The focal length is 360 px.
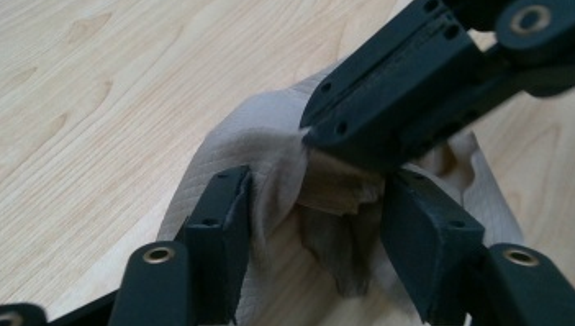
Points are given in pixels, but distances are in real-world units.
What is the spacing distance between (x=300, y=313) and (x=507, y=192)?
0.108 meters

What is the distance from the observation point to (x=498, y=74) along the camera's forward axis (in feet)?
0.217

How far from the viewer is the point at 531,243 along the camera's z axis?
0.149 metres

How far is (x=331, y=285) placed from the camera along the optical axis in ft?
0.477

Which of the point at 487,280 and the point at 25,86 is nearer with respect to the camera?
the point at 487,280

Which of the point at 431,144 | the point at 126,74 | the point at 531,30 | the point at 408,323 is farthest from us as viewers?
the point at 126,74

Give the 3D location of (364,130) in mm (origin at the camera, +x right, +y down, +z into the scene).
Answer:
(15, -6, 69)

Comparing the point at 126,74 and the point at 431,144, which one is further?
the point at 126,74

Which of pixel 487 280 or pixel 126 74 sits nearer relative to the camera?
pixel 487 280

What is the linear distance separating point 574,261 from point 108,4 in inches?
13.05

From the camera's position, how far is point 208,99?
8.30 inches

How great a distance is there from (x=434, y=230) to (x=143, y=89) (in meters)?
0.202

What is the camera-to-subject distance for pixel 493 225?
13.2 centimetres

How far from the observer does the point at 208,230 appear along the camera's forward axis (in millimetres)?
67

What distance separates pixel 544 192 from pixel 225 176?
5.94 inches

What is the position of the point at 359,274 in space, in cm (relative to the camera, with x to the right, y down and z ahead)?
(2.9, 4.6, 14.4)

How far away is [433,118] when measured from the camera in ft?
0.241

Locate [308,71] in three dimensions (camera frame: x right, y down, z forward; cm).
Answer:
(1.3, -5.5, 21.7)

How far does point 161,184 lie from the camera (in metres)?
0.180

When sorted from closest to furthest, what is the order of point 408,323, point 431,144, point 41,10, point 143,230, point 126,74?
1. point 431,144
2. point 408,323
3. point 143,230
4. point 126,74
5. point 41,10

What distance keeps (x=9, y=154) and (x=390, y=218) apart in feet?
0.714

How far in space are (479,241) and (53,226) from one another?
0.609ft

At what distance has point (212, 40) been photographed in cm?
24.2
